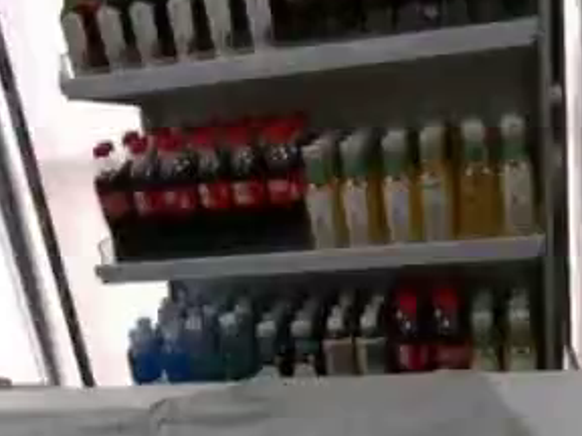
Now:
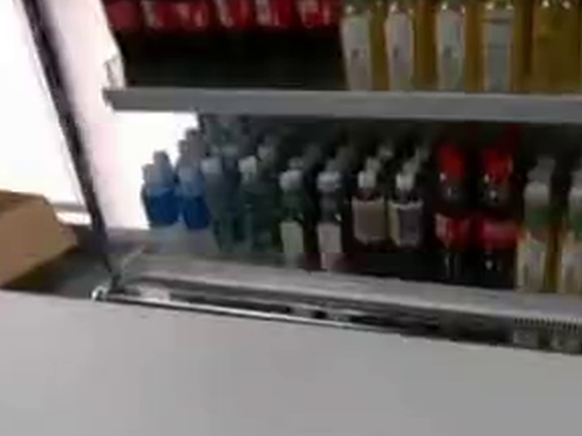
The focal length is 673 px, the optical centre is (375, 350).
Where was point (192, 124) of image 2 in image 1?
[165, 295]
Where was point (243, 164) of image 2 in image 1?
[223, 320]
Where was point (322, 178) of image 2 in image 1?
[294, 325]
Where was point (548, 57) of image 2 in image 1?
[475, 211]
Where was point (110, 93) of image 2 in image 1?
[100, 270]
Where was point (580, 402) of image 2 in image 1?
[572, 392]
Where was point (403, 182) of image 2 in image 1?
[366, 322]
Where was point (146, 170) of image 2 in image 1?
[132, 334]
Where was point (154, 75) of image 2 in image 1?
[142, 251]
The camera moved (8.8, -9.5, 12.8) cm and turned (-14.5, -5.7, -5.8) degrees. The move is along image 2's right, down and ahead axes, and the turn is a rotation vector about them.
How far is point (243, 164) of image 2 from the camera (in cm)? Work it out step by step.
Match in image 1: (223, 320)
Lens distortion: small
With the camera's turn undone = (223, 320) rotated by (14.5, 5.7, 5.8) degrees = (300, 133)
Parallax in x = 300 - 243 = 57 px
Pixels from centre = 300 - 375 = -75 px
Depth = (focal length * move right - pixels from centre * move ahead) / parallax = (673 * 8.8 - (-75) * 12.8) / 57 = (5922.4 - (-960)) / 57 = 6882.4 / 57 = 120.7 cm
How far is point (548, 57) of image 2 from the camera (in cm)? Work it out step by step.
Match in image 1: (475, 211)
Lens distortion: small
With the camera's turn undone = (475, 211) rotated by (14.5, 5.7, 5.8) degrees = (582, 30)
Parallax in x = 582 - 548 = 34 px
Pixels from centre = 582 - 375 = 207 px
Depth = (focal length * move right - pixels from centre * move ahead) / parallax = (673 * 8.8 - 207 * 12.8) / 34 = (5922.4 - 2649.6) / 34 = 3272.8 / 34 = 96.3 cm
